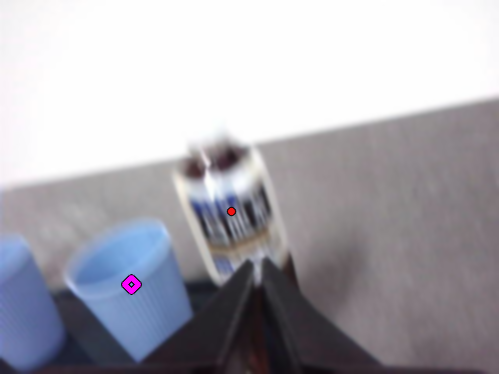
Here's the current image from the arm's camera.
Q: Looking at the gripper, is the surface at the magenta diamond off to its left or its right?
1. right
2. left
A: 2
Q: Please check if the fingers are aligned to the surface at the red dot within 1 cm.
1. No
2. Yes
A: 1
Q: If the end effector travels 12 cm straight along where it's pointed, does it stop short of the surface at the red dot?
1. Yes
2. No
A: 2
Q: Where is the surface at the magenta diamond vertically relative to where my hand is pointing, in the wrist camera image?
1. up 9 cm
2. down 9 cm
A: 2
